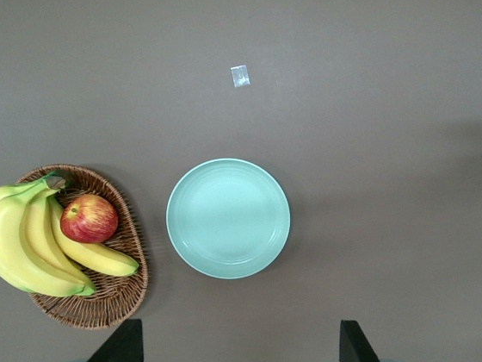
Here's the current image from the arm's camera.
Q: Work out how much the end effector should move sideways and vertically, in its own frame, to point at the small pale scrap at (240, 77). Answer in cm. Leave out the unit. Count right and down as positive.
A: -2.6, -22.1
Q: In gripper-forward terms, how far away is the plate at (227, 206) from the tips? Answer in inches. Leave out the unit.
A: 15.1
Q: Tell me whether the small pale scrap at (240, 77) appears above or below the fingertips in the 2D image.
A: Above.
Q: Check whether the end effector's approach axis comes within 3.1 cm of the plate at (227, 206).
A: Nope.
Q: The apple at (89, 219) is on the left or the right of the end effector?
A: left
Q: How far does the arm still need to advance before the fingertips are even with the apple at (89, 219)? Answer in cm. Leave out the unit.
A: 31.4
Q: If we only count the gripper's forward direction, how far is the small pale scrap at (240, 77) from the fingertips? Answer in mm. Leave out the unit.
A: 369
